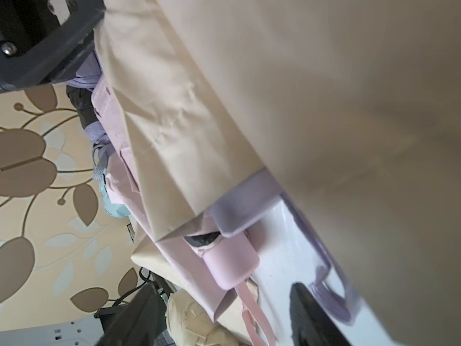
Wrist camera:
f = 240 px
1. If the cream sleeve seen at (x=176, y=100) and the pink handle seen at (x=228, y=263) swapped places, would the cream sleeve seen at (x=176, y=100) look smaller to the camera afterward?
yes
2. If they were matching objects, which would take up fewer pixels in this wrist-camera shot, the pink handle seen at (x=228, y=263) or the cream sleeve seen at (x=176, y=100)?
the pink handle
